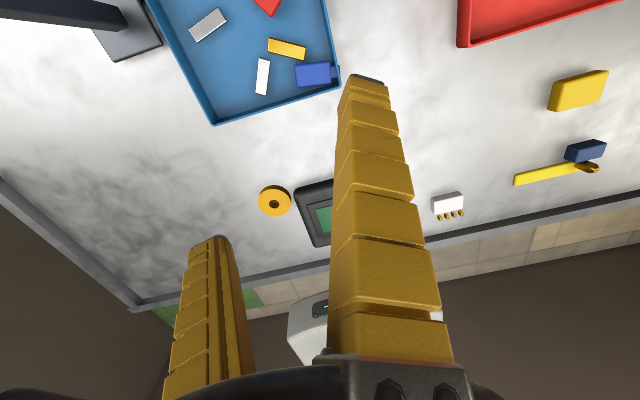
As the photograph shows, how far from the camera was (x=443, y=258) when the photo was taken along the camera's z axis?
1.63m

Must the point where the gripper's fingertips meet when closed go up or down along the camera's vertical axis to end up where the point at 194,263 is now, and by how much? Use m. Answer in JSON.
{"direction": "down", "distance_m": 0.024}

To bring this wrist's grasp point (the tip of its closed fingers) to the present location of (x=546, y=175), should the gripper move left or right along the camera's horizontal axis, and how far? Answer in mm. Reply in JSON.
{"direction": "right", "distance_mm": 383}

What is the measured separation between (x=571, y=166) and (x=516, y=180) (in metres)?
0.09

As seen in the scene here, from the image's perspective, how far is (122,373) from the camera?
5.010 ft

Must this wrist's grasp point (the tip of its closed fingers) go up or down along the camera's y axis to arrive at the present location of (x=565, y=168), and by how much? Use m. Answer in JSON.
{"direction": "up", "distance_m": 0.063}

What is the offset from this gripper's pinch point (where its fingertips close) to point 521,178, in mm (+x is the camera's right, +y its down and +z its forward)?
(342, -47, 246)

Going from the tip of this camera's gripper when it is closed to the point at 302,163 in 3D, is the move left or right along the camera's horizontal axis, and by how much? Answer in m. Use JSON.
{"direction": "left", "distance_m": 0.028}

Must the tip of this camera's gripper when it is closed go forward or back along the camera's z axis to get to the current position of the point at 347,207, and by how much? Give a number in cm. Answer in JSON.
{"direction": "back", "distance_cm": 8.7}

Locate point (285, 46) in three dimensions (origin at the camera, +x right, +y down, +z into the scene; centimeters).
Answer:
(-4.2, -18.5, 27.6)

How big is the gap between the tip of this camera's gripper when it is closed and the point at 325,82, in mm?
219

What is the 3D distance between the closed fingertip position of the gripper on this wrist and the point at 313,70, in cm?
22.3

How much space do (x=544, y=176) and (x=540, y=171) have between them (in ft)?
0.05

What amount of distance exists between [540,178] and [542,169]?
1.7cm

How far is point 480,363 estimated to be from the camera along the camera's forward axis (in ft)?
4.29

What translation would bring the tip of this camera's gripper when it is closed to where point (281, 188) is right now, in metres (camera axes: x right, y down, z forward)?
(-0.064, -0.030, 0.243)

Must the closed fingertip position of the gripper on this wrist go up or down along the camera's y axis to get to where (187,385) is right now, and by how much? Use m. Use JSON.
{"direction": "down", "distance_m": 0.048}

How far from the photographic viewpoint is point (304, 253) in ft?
1.56

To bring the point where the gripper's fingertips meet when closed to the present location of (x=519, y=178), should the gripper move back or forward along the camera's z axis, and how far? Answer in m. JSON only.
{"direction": "forward", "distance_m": 0.246}

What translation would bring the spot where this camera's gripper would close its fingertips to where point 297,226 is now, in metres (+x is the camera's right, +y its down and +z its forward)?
(-0.042, 0.040, 0.296)
